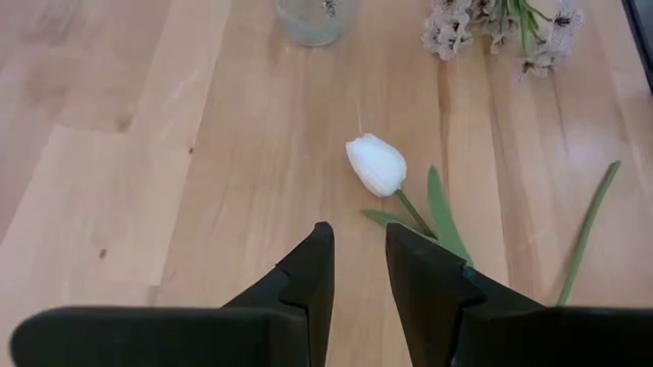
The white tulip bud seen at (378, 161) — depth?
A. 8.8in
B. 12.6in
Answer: A
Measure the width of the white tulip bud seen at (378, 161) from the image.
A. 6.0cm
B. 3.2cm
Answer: B
